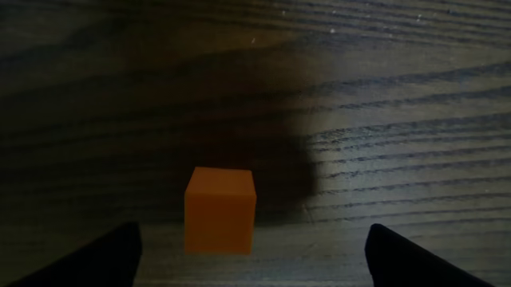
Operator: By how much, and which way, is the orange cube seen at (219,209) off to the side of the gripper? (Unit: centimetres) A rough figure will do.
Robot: My estimate is 1 centimetre left.
